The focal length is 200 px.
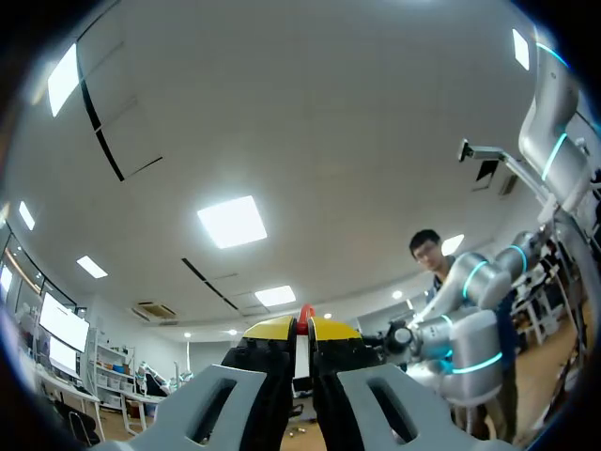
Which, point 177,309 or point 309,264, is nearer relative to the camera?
point 309,264

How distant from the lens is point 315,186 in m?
1.856

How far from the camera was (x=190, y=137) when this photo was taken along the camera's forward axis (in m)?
1.231

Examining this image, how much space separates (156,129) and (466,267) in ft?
6.453

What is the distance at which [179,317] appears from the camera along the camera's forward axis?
3.405 meters

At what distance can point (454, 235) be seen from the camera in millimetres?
3286

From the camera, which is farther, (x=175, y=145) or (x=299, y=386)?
(x=299, y=386)

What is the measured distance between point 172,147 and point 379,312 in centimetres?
568.4

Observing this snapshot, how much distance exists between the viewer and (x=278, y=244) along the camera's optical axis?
7.732 ft

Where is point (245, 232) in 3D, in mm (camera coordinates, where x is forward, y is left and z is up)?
(2060, 634, -1)

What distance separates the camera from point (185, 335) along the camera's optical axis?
13.746 feet

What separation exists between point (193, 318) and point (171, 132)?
3847 mm

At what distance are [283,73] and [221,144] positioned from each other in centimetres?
71.5

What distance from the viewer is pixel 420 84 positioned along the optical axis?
3.756 ft

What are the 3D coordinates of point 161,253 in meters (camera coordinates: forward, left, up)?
(2.019, 1.812, -0.261)

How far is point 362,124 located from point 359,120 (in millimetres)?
45

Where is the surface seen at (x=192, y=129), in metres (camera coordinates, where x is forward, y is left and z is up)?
(1.186, 0.859, 0.786)

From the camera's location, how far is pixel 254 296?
3198 mm

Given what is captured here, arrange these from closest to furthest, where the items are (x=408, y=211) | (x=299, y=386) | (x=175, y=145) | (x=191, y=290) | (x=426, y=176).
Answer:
(x=175, y=145) → (x=426, y=176) → (x=408, y=211) → (x=191, y=290) → (x=299, y=386)

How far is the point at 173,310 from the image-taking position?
3.147m

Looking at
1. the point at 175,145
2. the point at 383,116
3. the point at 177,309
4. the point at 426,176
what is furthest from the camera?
the point at 177,309

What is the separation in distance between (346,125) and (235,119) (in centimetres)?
88.3

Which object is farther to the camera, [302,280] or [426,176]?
[302,280]
